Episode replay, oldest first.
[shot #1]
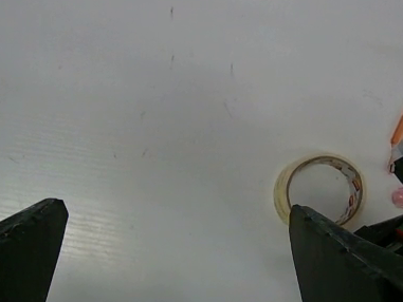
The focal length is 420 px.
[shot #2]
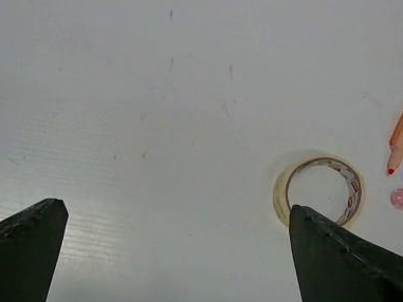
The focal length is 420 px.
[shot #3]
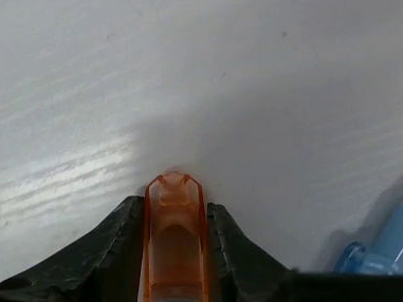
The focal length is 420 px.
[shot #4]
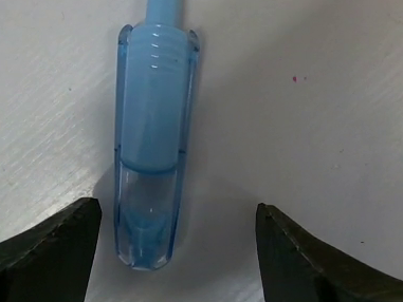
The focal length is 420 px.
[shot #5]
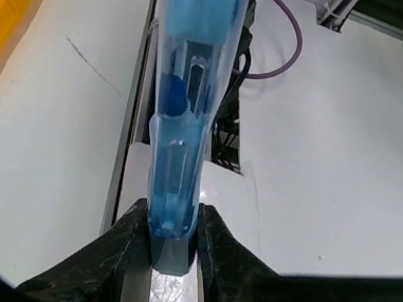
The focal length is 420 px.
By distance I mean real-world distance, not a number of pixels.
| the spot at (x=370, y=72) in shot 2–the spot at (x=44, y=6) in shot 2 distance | 0.370 meters |
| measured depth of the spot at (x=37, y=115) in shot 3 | 0.149 meters |
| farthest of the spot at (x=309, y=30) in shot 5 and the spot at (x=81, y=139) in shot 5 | the spot at (x=309, y=30) in shot 5 |
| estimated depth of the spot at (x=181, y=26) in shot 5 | 0.065 meters |
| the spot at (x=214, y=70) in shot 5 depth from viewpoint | 0.071 meters |
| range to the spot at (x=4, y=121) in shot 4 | 0.149 meters |
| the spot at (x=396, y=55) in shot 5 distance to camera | 0.762 meters |
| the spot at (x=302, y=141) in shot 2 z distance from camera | 0.447 meters |
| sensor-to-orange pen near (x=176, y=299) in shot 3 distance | 0.147 meters |
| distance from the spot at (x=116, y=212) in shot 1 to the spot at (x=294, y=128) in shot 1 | 0.206 meters |
